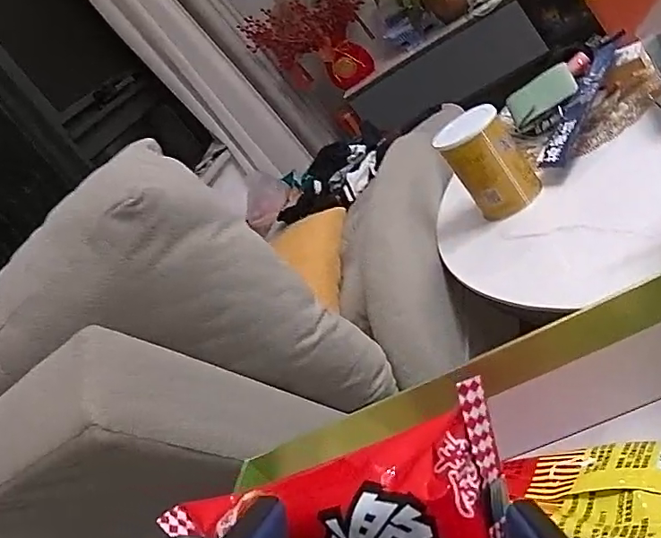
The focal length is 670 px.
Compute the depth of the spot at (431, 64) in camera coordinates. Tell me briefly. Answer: 2.15 m from the camera.
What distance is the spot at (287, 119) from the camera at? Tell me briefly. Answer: About 2.38 m.
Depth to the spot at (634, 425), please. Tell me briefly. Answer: 0.29 m from the camera.
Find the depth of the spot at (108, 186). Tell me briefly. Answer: Looks like 0.47 m.
